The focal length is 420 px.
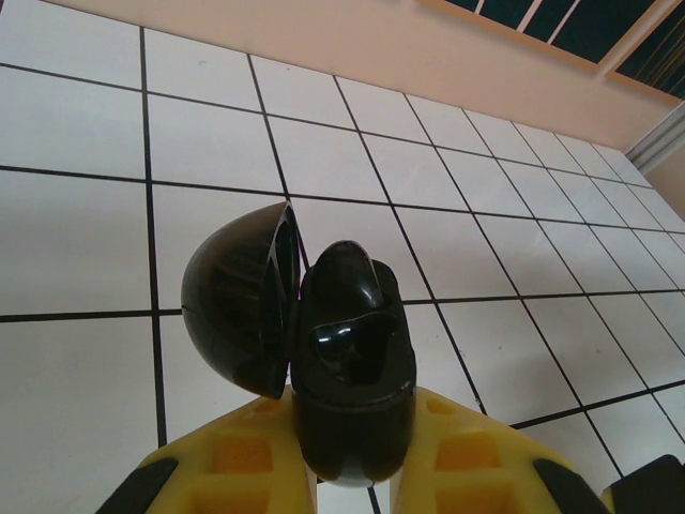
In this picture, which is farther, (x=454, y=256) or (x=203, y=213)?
(x=454, y=256)

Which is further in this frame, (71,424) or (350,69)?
(350,69)

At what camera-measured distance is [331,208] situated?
13.53 inches

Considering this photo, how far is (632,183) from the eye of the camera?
68.7cm

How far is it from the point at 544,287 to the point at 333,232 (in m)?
0.218

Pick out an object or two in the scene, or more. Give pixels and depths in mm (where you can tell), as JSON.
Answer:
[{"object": "lid", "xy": [236, 311], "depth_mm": 76}, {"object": "black charging case", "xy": [349, 359]}]

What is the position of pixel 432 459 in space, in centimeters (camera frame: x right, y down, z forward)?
(1.5, 3.2, 6.7)

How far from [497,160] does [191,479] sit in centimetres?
53.7

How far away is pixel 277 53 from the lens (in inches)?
17.50

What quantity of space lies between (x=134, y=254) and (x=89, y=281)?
2.9 centimetres

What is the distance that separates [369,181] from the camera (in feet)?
1.270

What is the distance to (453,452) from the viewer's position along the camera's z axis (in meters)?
0.072

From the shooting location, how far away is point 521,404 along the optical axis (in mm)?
301

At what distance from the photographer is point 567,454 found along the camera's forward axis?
0.953 feet

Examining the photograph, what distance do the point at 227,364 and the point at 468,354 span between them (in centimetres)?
26.2

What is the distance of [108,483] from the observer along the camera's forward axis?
0.178 m

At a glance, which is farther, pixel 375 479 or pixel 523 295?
pixel 523 295

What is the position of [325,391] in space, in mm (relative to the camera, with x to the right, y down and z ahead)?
(-2, 21, 66)
